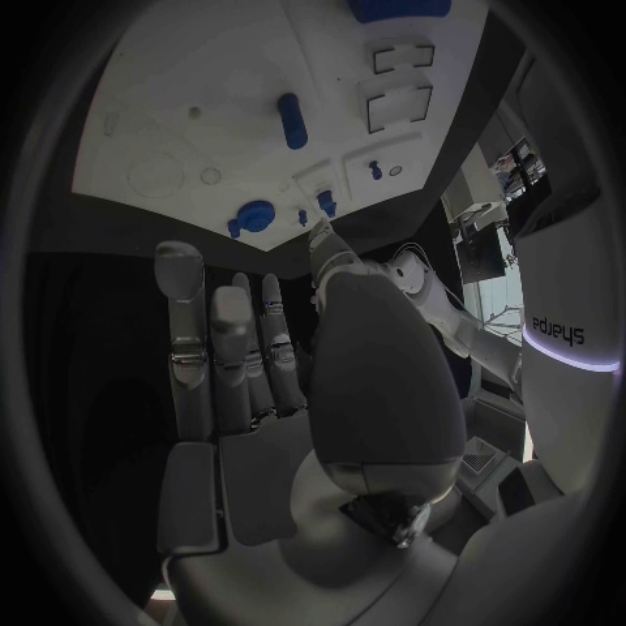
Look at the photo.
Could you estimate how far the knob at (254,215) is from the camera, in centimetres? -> ~23.6 cm
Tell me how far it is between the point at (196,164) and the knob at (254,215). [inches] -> ~4.3 in
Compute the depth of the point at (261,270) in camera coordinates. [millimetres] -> ~528 mm
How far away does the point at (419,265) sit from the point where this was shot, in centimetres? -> ~41.6 cm
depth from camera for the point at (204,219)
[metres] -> ~0.214 m
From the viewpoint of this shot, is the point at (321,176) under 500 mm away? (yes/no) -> yes
